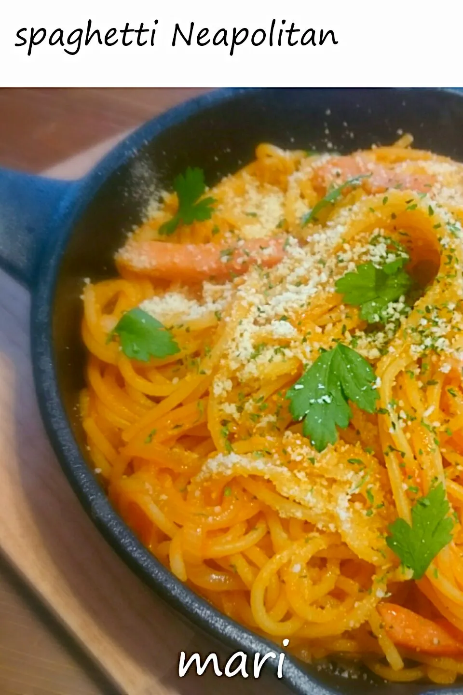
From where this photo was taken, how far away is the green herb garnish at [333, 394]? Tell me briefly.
The camera sees the green herb garnish at [333, 394] at a depth of 29.9 cm.
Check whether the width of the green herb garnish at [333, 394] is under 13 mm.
No.
